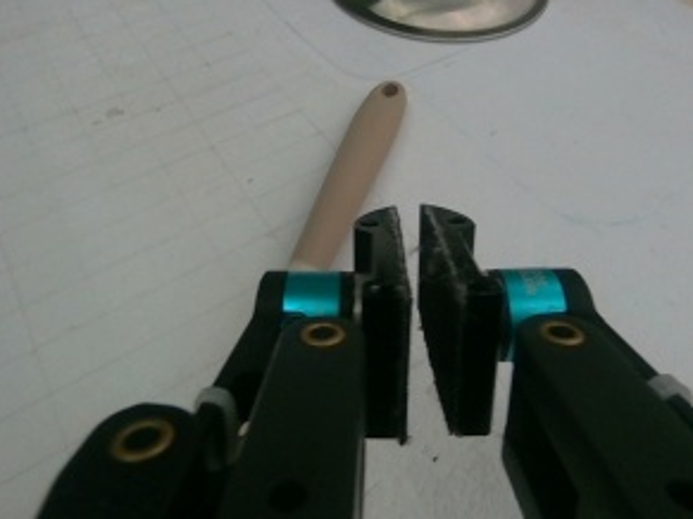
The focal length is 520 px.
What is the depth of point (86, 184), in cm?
22.5
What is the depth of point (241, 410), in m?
0.068
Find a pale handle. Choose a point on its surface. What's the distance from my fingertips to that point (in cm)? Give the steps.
Where the fingertips would meet: pixel (395, 263), depth ≈ 11.2 cm
Pale handle: pixel (367, 144), depth ≈ 23.3 cm
Forward = object depth − fingertip depth = 23.3 − 11.2 = 12.1 cm
Right of the fingertips ≈ -0.3 cm
Down from the fingertips ≈ -4.6 cm
Straight-line distance = √(forward² + right² + down²) = √(12.1² + (-0.3)² + (-4.6)²) = 12.9 cm
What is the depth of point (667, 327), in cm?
19.3
